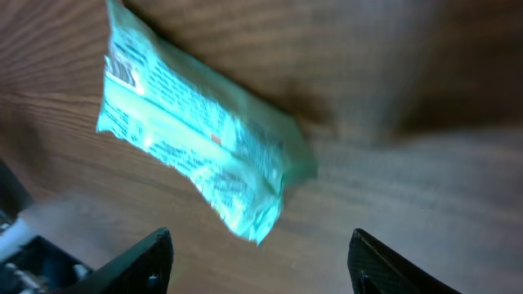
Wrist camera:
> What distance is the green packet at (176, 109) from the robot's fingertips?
6.7 cm.
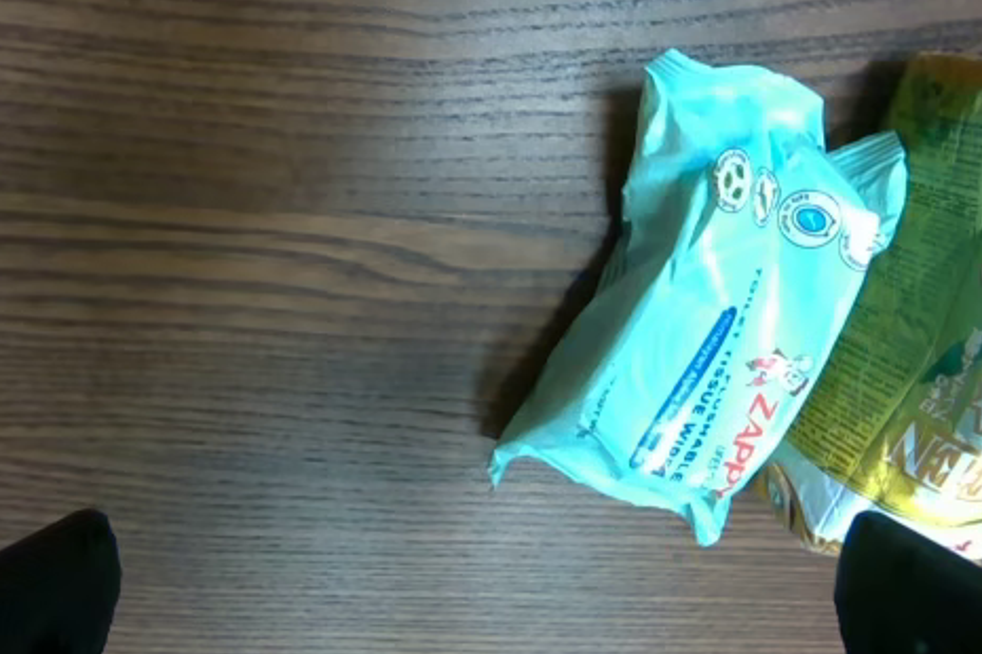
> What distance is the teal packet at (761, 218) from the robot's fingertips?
10.9 cm.
